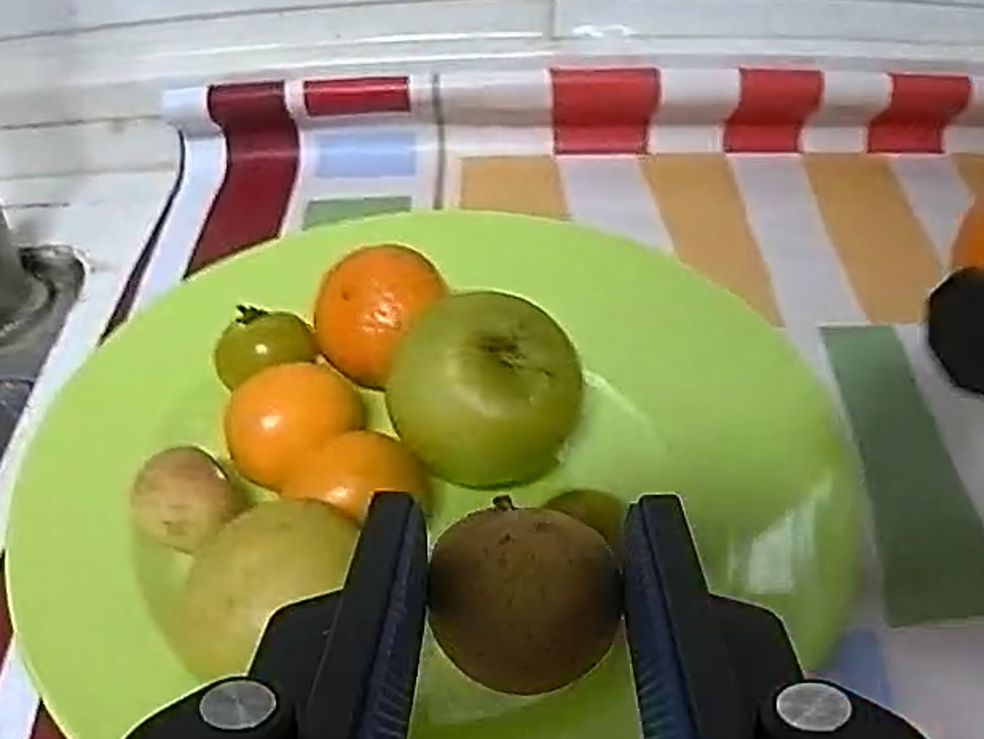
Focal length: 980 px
(1) First claim: the green apple is closer to the camera than the brown-green round fruit near (x=528, y=596). Second claim: the brown-green round fruit near (x=528, y=596) is closer to the camera than the green apple. Which should be accepted, the second claim or the first claim?
Solution: the second claim
(2) If someone said the brown-green round fruit near (x=528, y=596) is farther from the camera than the green apple, would they be right or wrong?
Solution: wrong
